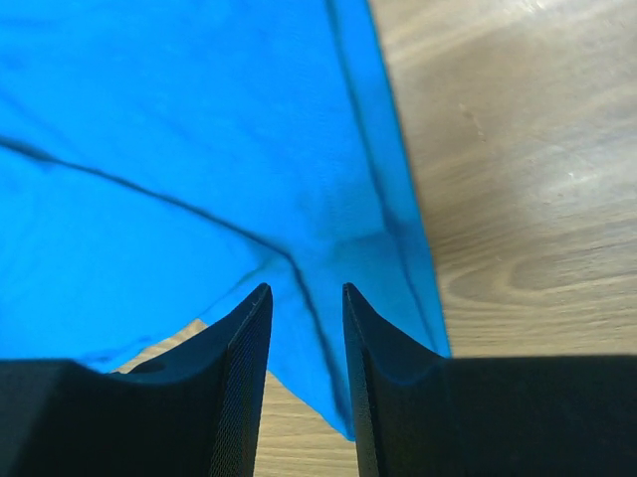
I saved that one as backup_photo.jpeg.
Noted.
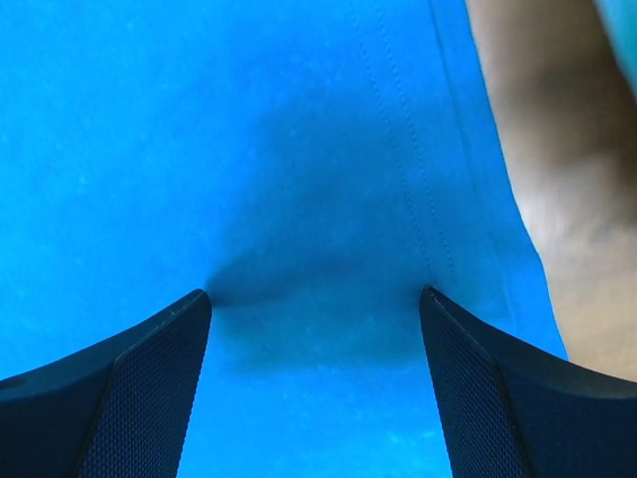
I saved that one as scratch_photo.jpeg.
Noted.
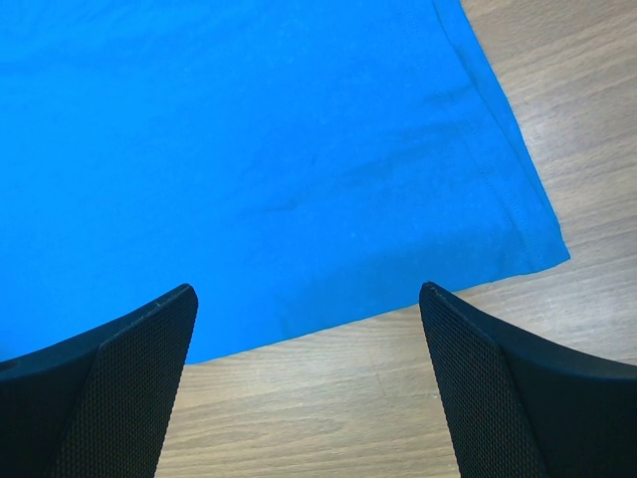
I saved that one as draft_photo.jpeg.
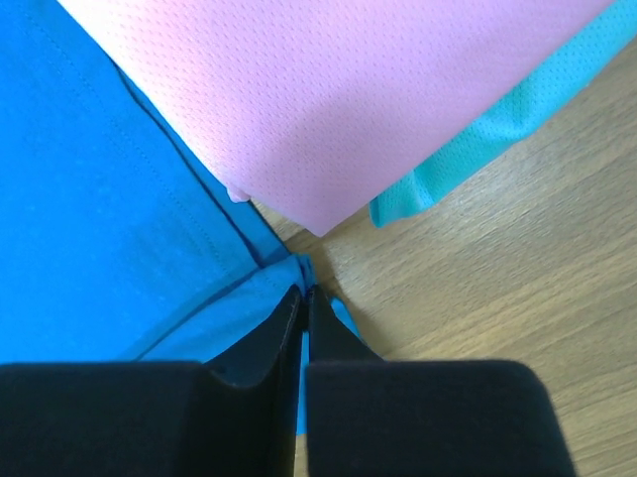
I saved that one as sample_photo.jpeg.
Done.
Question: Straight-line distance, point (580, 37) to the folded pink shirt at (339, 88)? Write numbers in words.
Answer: Six centimetres

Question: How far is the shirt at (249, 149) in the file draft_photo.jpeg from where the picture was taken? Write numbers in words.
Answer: Twenty-nine centimetres

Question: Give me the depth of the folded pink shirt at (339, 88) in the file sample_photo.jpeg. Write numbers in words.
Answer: Eight centimetres

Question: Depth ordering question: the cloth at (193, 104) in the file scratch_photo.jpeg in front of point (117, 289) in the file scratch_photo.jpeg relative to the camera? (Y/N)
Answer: Y

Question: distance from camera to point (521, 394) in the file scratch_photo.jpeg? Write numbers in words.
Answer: Seven centimetres

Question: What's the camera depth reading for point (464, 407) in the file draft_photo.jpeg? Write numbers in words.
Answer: Ten centimetres

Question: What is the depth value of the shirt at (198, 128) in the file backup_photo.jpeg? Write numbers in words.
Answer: Eighteen centimetres

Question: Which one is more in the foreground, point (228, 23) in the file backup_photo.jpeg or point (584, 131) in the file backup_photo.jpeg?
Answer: Point (584, 131) in the file backup_photo.jpeg

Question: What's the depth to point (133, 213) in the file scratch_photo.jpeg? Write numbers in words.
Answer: Fifteen centimetres

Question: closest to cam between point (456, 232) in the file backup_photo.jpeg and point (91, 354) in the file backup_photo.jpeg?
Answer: Point (456, 232) in the file backup_photo.jpeg

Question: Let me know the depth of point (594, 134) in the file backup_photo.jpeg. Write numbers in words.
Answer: Twelve centimetres

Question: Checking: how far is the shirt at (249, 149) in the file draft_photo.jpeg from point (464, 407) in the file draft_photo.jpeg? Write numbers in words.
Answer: Twenty-three centimetres

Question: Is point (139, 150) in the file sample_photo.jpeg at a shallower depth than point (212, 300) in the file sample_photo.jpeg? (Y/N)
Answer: Y

